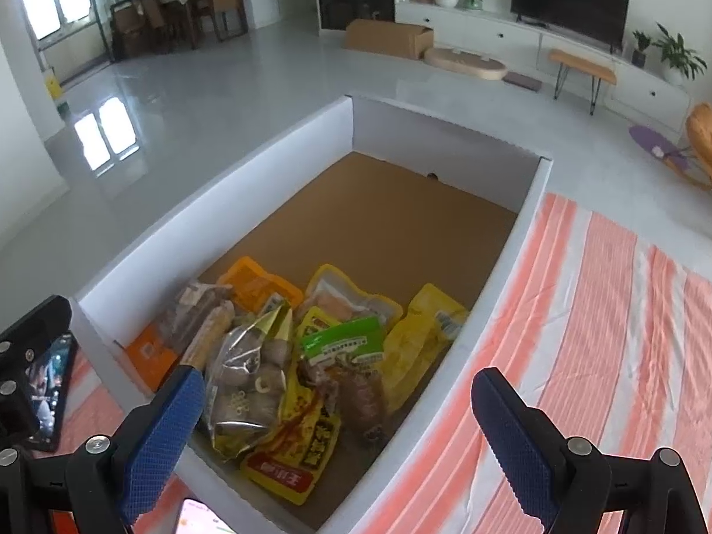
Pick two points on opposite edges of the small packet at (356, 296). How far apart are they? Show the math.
Actual size ~ 8.3 cm
Edge pixels: (306, 290), (394, 301)
Apparent size = sqrt((394 - 306)**2 + (301 - 290)**2) = 89 px
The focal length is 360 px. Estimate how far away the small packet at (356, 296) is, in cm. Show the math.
Distance = focal length * actual size / apparent size = 360 * 8.3 / 89 = 33.6 cm
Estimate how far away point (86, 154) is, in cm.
192.7
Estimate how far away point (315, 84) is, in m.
2.123
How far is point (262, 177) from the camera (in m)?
0.406
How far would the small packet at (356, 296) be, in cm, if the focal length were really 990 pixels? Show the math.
Distance = focal length * actual size / apparent size = 990 * 8.3 / 89 = 92.3 cm
